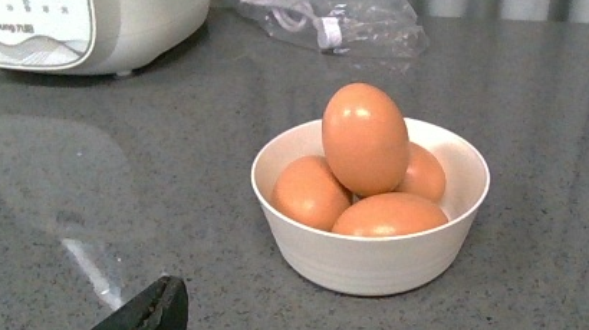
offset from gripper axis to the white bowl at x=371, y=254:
5 mm to the left, 85 mm down.
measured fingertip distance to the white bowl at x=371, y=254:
145 mm.
